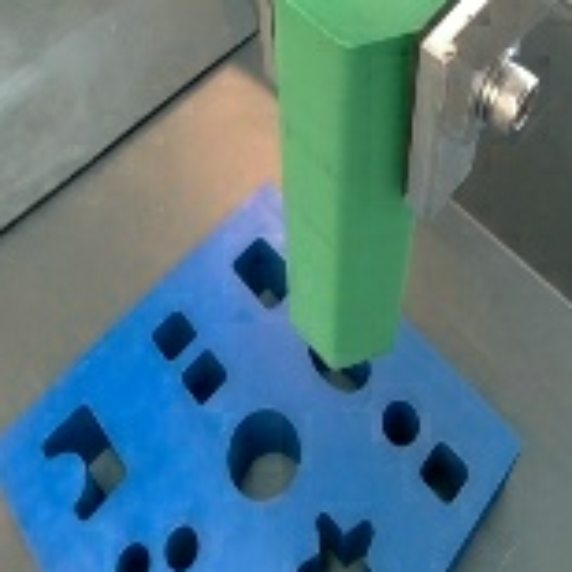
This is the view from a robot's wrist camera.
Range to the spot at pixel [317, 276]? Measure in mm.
around 155 millimeters
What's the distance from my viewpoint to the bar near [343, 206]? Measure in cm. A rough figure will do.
around 13 centimeters
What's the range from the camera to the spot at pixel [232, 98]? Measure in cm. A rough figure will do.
around 56 centimeters
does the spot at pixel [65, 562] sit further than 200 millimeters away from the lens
yes
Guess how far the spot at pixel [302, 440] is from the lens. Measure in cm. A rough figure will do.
around 35 centimeters
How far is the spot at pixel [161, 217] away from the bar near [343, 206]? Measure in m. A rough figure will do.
around 0.39 meters
